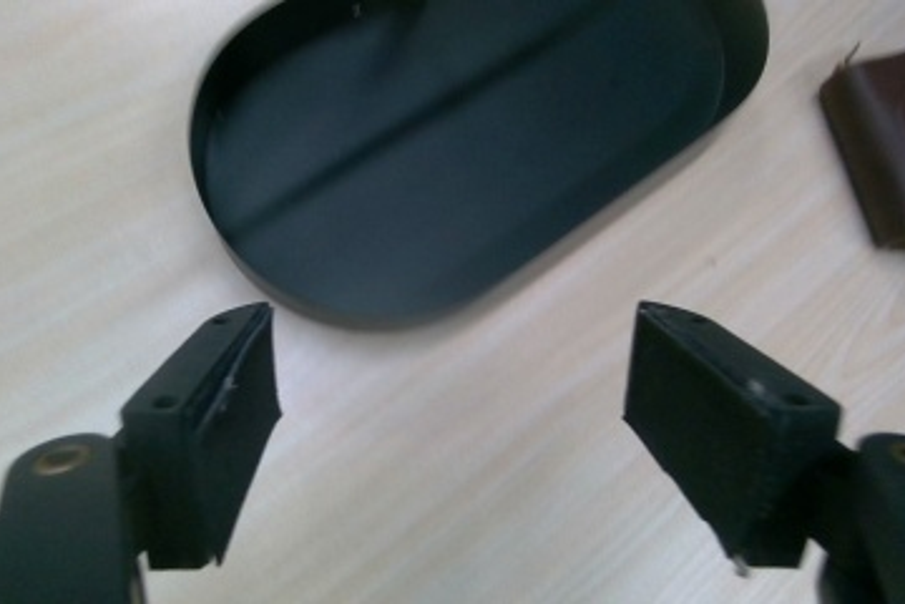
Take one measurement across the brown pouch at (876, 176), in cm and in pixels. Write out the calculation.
Physical size ≈ 9.3 cm
Endpoints: (876, 61), (876, 242)
Apparent size = 242 - 61 = 181 px
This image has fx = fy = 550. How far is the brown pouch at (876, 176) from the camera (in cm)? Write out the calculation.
Distance from the camera = focal length * physical size / apparent size = 550 * 9.3 / 181 = 28.3 cm
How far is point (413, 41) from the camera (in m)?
0.27
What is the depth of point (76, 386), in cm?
20.8
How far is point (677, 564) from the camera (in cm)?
22.5
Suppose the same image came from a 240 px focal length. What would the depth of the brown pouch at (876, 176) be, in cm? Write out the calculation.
Distance from the camera = focal length * physical size / apparent size = 240 * 9.3 / 181 = 12.3 cm
